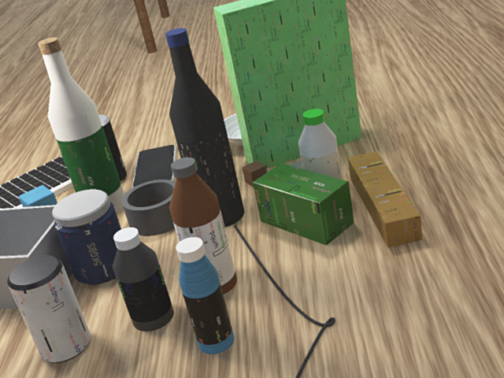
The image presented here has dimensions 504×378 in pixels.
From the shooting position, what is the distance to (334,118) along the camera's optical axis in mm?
1173

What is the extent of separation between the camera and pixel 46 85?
1842 mm

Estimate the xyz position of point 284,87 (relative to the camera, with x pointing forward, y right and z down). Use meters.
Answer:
(1.119, 0.054, -0.170)

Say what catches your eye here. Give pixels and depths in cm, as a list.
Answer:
- can [50,308]: 78.8 cm
- phone [154,164]: 125.3 cm

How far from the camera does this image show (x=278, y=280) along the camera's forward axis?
89.1 centimetres

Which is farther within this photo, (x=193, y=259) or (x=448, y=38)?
(x=448, y=38)

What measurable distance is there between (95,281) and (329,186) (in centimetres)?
35.7

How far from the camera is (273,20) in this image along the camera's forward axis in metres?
1.064

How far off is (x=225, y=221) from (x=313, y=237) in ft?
0.489

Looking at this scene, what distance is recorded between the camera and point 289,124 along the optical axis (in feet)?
3.778

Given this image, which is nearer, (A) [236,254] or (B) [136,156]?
(A) [236,254]

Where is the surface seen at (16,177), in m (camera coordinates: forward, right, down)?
(1.299, -0.455, -0.022)

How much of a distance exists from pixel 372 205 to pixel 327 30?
0.325 meters

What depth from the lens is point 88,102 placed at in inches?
41.44

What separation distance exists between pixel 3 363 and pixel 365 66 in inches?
39.65

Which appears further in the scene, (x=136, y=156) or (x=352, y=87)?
(x=136, y=156)

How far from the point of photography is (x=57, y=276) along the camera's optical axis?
0.786 metres

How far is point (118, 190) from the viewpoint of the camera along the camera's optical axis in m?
1.125
